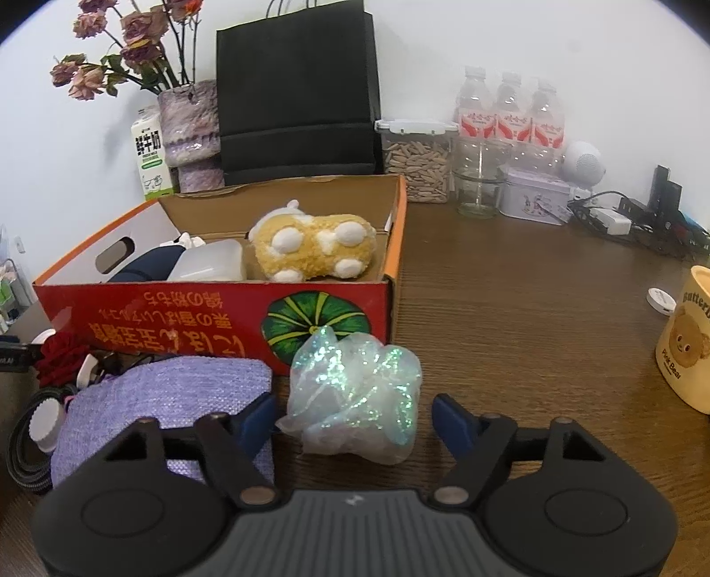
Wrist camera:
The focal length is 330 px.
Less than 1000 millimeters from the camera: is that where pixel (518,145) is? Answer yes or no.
Yes.
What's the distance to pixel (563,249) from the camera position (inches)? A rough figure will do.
Around 13 inches.
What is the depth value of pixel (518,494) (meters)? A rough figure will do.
Around 0.05 meters.
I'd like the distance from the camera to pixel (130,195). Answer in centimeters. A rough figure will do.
Around 67 centimeters.
